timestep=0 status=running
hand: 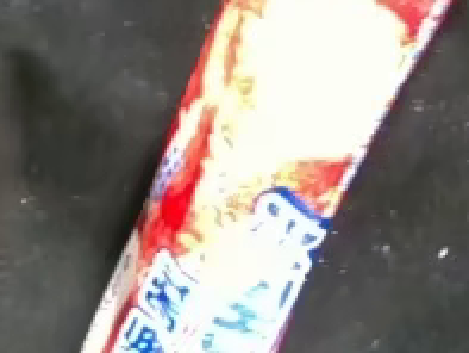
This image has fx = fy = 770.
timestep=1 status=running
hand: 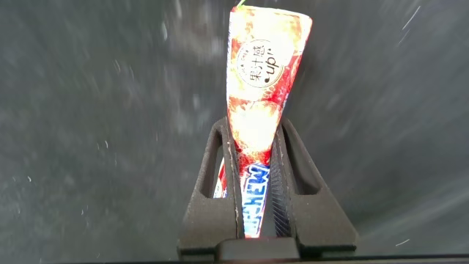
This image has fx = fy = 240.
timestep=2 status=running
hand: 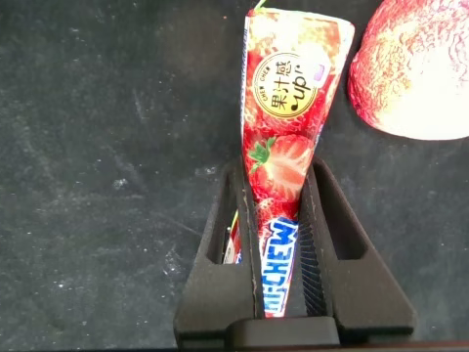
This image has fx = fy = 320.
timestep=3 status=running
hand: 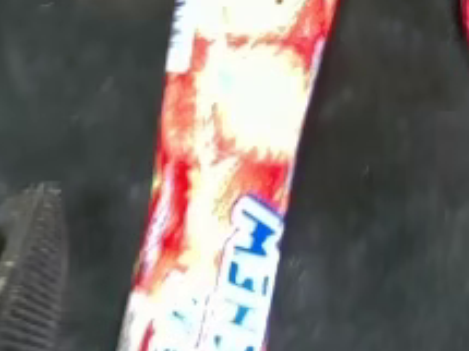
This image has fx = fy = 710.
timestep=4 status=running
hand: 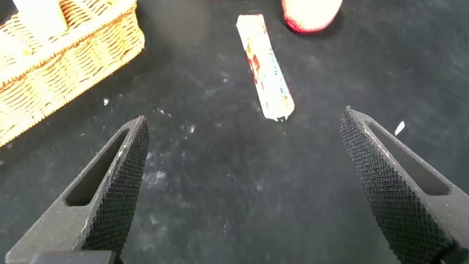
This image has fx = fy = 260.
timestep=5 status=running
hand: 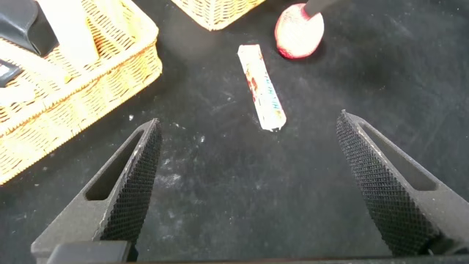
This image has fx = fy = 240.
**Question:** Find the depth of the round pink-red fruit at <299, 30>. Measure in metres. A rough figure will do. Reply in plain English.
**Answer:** From where the picture was taken, the round pink-red fruit at <299, 30> is about 0.32 m away.

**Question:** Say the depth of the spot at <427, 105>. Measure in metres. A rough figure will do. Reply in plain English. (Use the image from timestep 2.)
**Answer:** The spot at <427, 105> is at a depth of 0.12 m.

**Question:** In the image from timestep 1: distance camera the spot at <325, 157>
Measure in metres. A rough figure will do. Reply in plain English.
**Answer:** The estimated depth of the spot at <325, 157> from the camera is 0.19 m.

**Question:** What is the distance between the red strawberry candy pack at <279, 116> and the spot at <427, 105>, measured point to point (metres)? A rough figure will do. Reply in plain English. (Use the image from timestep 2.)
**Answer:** distance from the red strawberry candy pack at <279, 116> to the spot at <427, 105> is roughly 0.07 m

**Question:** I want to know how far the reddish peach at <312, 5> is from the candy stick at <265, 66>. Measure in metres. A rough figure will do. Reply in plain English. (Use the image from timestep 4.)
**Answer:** The real-world distance between the reddish peach at <312, 5> and the candy stick at <265, 66> is approximately 0.09 m.

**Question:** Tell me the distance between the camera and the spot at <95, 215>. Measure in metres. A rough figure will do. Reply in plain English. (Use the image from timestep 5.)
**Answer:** In camera coordinates, the spot at <95, 215> has a depth of 0.07 m.

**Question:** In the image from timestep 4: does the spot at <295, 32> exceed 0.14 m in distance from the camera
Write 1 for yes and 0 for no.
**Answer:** 1

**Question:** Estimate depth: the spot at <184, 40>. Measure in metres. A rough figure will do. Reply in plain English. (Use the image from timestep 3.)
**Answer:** The camera is separated from the spot at <184, 40> by 0.14 m.

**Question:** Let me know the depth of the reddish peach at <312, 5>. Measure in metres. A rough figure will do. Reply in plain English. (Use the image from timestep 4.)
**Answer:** From where the picture was taken, the reddish peach at <312, 5> is about 0.29 m away.

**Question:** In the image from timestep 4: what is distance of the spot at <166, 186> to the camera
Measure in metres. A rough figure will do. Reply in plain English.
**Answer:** From the lens, the spot at <166, 186> is about 0.24 m away.

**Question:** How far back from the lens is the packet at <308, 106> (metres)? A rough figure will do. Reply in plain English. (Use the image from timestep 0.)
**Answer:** The packet at <308, 106> lies at roughly 0.10 m from the camera.

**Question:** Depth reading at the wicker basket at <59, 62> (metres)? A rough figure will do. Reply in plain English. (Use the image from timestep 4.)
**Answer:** From the lens, the wicker basket at <59, 62> is about 0.21 m away.

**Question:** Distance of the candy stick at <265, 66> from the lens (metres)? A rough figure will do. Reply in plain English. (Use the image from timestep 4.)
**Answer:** Relative to the camera, the candy stick at <265, 66> sits at a depth of 0.28 m.

